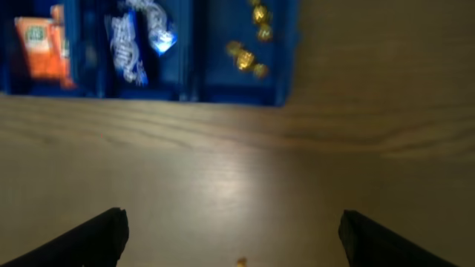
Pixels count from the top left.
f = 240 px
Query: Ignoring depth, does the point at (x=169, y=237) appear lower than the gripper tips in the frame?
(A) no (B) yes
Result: B
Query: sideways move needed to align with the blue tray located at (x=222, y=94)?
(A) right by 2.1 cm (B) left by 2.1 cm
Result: B
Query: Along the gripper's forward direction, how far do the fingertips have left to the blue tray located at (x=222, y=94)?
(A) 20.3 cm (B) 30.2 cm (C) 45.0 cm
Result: A
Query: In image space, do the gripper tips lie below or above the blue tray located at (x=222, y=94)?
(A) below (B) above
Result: A
